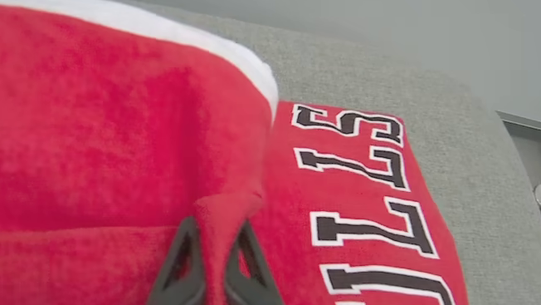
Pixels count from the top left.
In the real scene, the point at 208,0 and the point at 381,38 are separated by 273 mm, point to point.
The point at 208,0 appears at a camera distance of 560 mm.
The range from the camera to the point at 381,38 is 659 mm.
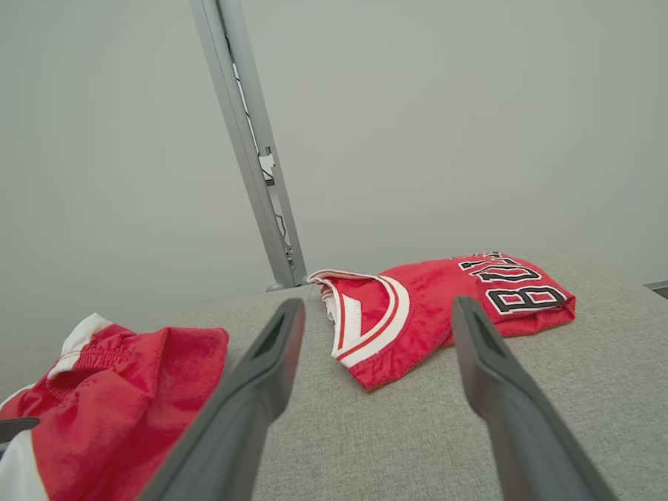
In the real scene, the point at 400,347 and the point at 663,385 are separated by 179 mm, point to point.
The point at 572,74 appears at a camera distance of 604 mm.
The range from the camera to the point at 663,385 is 217 mm.
